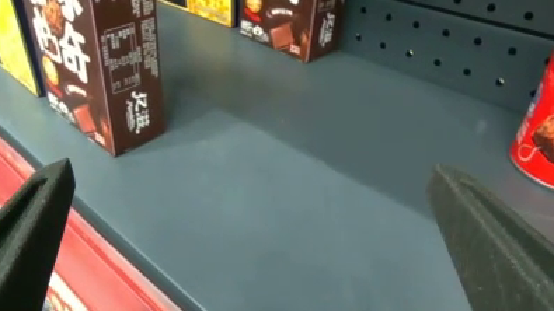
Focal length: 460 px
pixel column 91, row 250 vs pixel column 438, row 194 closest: Pixel column 438, row 194
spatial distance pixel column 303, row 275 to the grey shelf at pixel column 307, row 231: 3.1 centimeters
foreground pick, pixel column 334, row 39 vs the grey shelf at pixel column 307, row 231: The grey shelf at pixel column 307, row 231
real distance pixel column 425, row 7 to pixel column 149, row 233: 28.3 centimeters
